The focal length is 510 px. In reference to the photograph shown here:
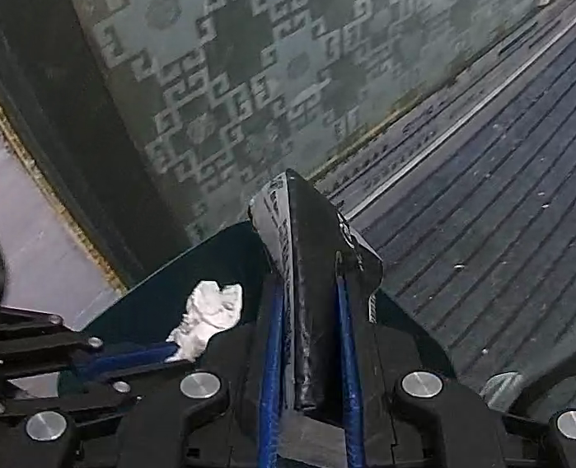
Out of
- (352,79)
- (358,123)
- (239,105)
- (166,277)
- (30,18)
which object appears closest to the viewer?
(30,18)

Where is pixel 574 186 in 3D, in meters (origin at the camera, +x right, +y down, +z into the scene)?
(0.439, -0.060, 0.685)

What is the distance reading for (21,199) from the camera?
297 millimetres

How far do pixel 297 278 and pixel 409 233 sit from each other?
0.59 metres

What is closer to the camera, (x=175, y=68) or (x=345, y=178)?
(x=175, y=68)

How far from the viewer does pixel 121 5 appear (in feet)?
0.99

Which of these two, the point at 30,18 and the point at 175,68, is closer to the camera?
the point at 30,18

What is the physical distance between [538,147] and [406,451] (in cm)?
78.5

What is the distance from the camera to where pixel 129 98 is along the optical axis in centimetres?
35.5

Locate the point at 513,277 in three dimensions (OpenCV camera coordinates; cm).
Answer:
(29.8, 6.5, 62.7)

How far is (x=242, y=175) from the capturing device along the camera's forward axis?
1.642 ft

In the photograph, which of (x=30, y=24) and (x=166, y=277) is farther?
(x=166, y=277)

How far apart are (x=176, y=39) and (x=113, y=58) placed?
0.05 meters

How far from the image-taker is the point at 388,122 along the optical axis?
0.62m

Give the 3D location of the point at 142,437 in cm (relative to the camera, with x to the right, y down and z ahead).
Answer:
(-2.2, 3.1, 6.9)

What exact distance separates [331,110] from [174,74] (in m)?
0.21

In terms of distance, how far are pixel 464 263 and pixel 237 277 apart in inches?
14.34

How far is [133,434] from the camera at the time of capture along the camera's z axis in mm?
70

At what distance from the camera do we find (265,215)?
0.14 metres

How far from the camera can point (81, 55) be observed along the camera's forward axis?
11.81 inches

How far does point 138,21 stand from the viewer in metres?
0.32

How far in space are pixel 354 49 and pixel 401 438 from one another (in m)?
0.47

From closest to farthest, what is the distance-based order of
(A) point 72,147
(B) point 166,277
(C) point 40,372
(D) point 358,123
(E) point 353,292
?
(E) point 353,292 → (C) point 40,372 → (A) point 72,147 → (B) point 166,277 → (D) point 358,123
